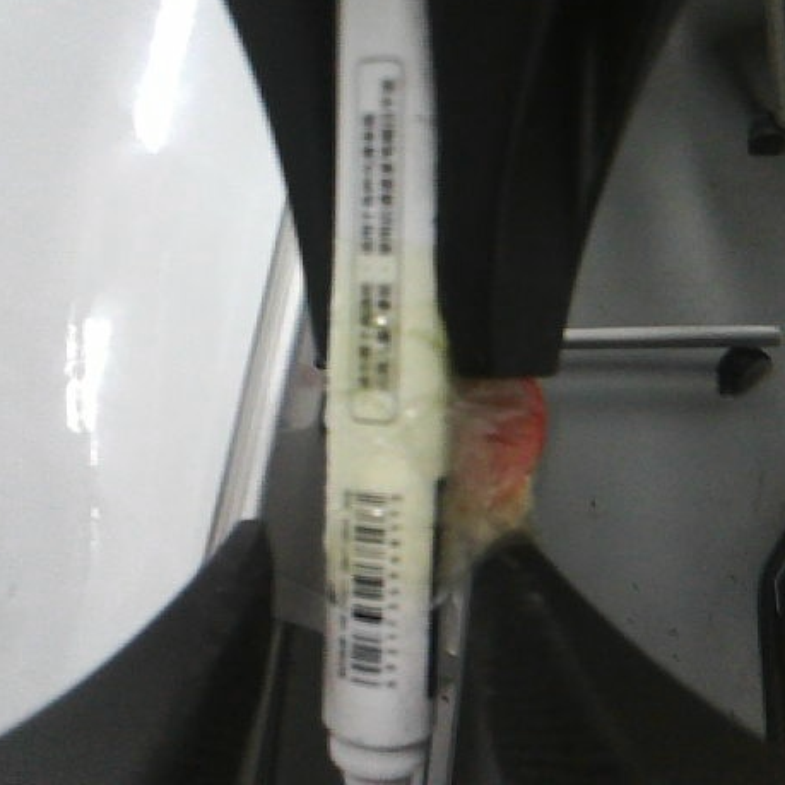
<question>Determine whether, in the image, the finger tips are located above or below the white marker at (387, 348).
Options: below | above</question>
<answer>below</answer>
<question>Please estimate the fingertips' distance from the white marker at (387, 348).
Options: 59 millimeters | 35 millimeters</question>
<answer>35 millimeters</answer>
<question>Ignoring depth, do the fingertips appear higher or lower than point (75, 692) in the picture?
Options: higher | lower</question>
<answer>higher</answer>
